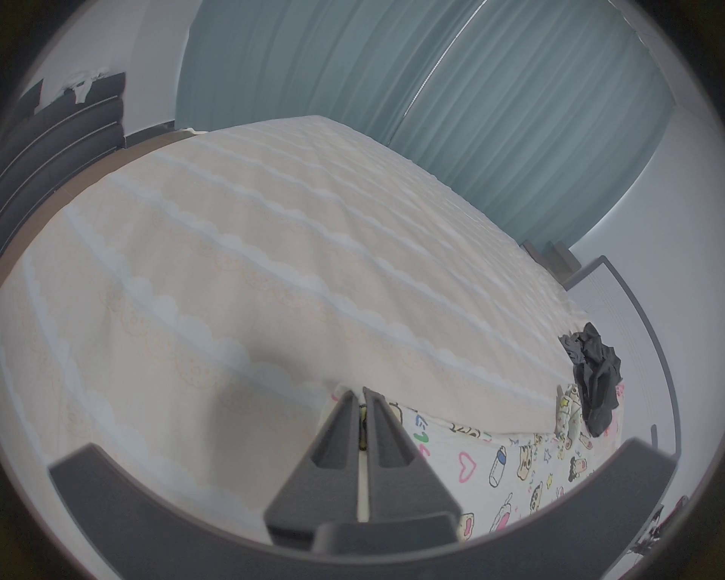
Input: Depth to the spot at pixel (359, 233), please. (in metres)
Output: 0.235 metres or so.
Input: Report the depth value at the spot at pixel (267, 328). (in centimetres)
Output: It's about 12.3 centimetres away.
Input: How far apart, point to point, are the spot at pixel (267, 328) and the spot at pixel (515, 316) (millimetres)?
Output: Around 419 millimetres.
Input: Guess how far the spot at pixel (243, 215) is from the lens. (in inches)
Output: It's roughly 6.7 inches from the lens.
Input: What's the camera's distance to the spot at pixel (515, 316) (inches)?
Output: Around 12.8 inches.
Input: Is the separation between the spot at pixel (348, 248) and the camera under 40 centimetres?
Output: Yes.
